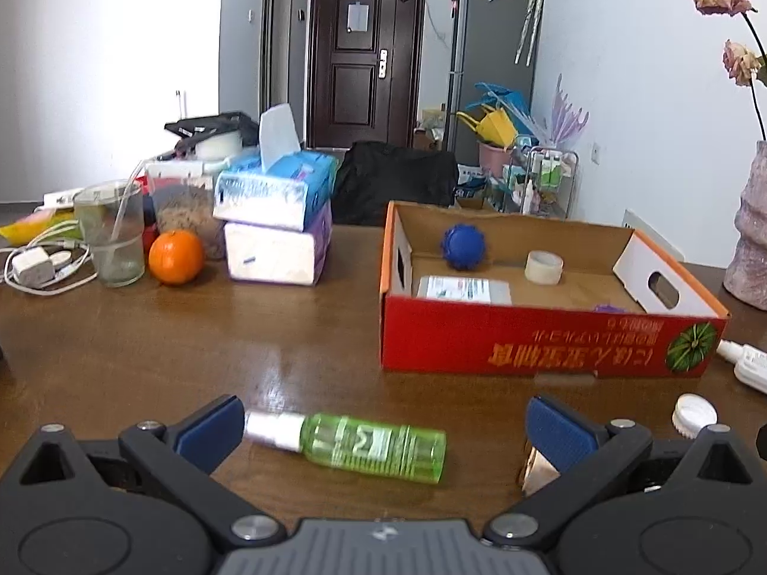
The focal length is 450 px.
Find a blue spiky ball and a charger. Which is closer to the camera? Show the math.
Blue spiky ball: pixel (463, 245), depth ≈ 50.8 cm
Charger: pixel (33, 264), depth ≈ 41.2 cm
Compare the depths: 41.2 < 50.8
Closer to the camera: charger
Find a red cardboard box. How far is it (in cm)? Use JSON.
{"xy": [544, 345], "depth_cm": 33.8}
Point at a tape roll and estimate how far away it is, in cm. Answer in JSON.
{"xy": [544, 266], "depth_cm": 50.0}
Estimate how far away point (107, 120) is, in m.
2.415
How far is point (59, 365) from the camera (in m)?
0.317
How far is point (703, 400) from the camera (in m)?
0.304
